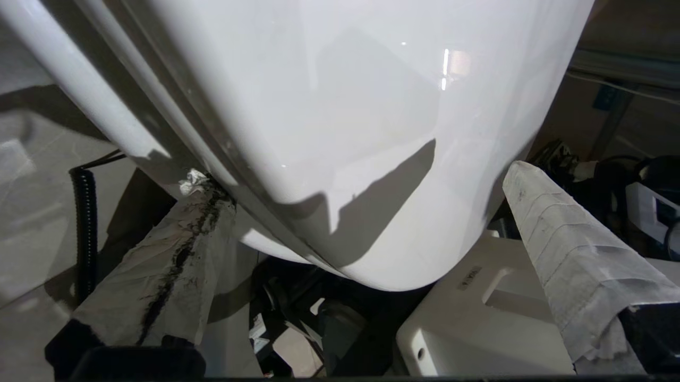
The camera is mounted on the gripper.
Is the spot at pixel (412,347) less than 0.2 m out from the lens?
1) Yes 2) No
2
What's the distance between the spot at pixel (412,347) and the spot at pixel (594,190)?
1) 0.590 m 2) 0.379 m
2
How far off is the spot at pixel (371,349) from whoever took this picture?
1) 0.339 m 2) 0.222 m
1
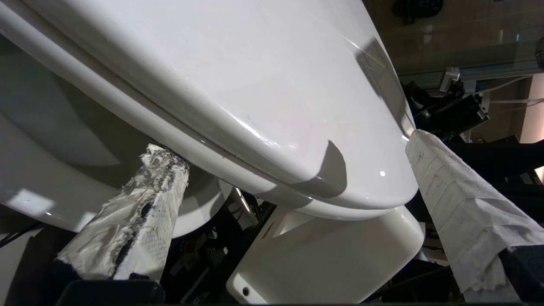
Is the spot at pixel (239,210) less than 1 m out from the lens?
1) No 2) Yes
2
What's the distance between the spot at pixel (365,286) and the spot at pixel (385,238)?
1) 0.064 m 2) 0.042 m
1
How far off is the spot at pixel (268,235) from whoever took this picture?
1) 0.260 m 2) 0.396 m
2
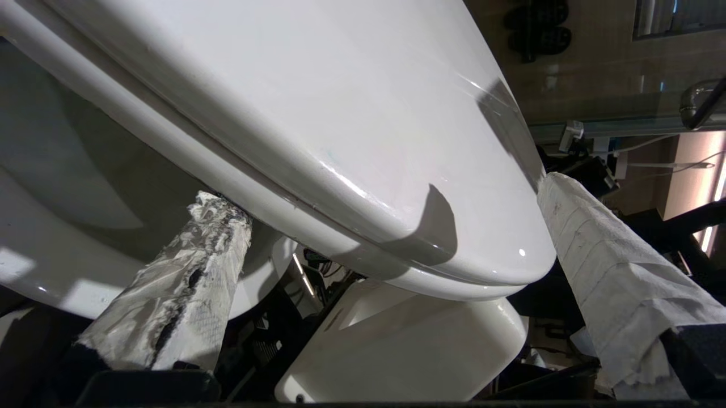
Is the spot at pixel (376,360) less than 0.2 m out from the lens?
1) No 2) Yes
1
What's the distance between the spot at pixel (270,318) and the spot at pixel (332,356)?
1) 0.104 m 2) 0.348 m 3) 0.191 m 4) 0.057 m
2
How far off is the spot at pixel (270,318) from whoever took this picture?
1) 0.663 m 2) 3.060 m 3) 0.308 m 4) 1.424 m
1
